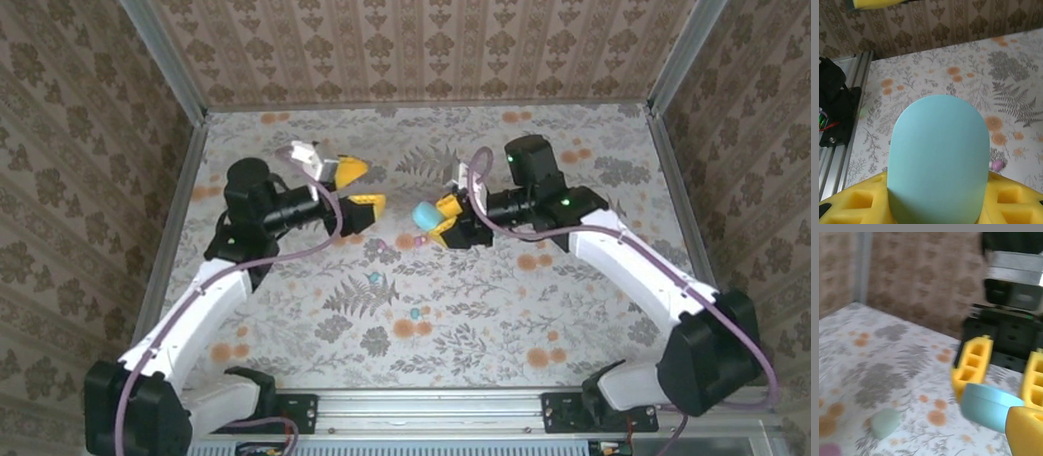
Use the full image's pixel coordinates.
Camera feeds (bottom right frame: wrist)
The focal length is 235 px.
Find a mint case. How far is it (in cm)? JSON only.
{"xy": [884, 422], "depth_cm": 43.5}
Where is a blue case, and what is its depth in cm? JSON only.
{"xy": [989, 406], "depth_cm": 14.6}
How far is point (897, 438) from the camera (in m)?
0.425
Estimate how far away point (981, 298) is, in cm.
74.6
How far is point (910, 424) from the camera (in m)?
0.457
